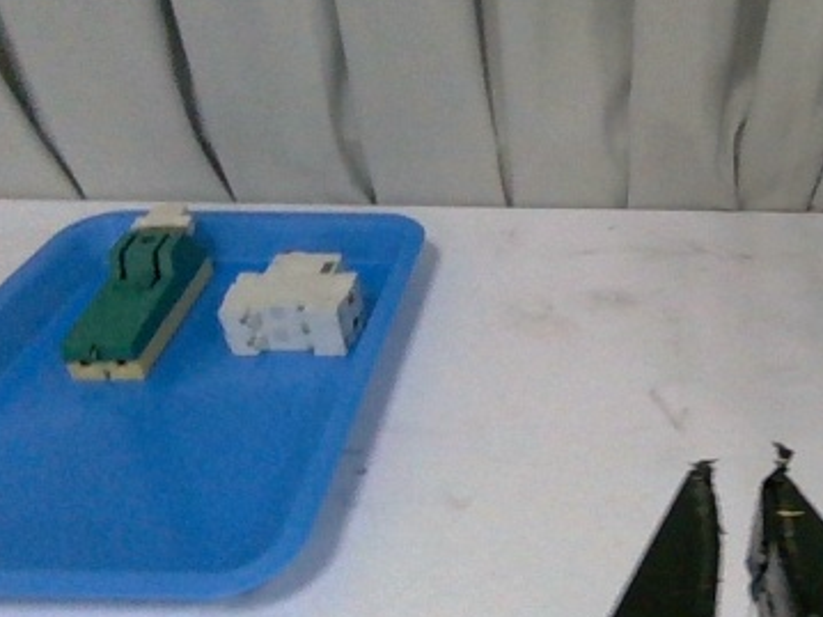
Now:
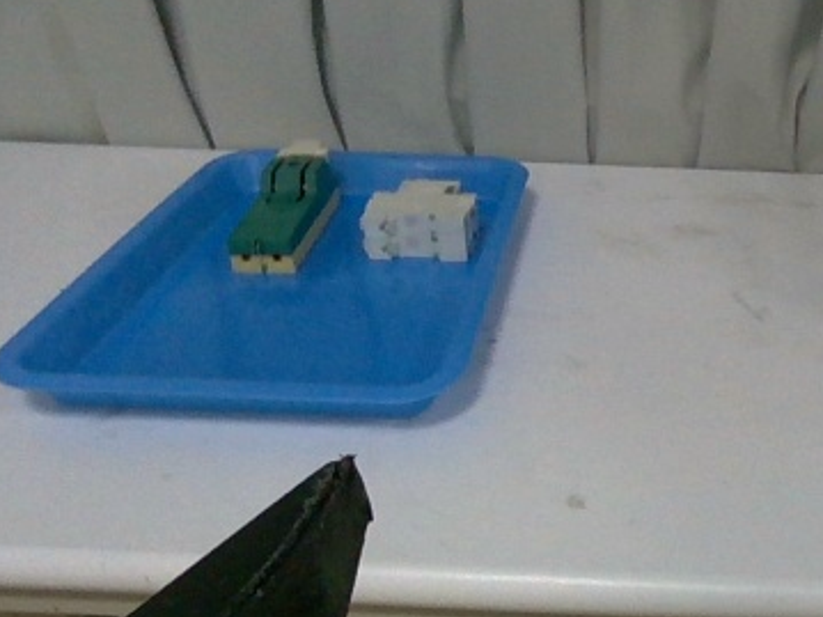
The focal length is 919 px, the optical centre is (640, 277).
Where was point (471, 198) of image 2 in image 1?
[349, 279]
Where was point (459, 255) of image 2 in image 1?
[335, 348]
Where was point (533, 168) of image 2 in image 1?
[435, 221]
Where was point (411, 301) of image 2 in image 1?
[274, 414]
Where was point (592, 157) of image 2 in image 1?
[509, 199]
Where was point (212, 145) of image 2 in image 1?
[81, 195]
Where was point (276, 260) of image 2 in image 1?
[120, 365]
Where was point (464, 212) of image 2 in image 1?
[338, 299]
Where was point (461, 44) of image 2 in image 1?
[346, 82]
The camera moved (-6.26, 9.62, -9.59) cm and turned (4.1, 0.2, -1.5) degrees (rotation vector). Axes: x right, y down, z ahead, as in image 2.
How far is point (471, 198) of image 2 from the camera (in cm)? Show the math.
Match in image 1: (349, 279)
Lens distortion: small
Corrected for the turn = (349, 279) rotated by (-4.1, -0.2, 1.5) degrees = (344, 337)
Disparity in y = 337 − 198 = 139 px
Pixels from centre = 337 − 277 = 60 px
Depth = (focal length × move down − pixels from centre × move ahead) / disparity = (919 × 9.62 − 60 × (-9.59)) / 139 = (8840.78 − (-575.4)) / 139 = 9416.18 / 139 = 67.7 cm
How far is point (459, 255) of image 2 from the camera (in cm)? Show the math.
Match in image 1: (335, 348)
Lens distortion: small
Corrected for the turn = (335, 348) rotated by (-4.1, -0.2, 1.5) degrees = (326, 407)
Disparity in y = 407 − 255 = 152 px
Pixels from centre = 407 − 277 = 130 px
Depth = (focal length × move down − pixels from centre × move ahead) / disparity = (919 × 9.62 − 130 × (-9.59)) / 152 = (8840.78 − (-1246.7)) / 152 = 10087.48 / 152 = 66.4 cm
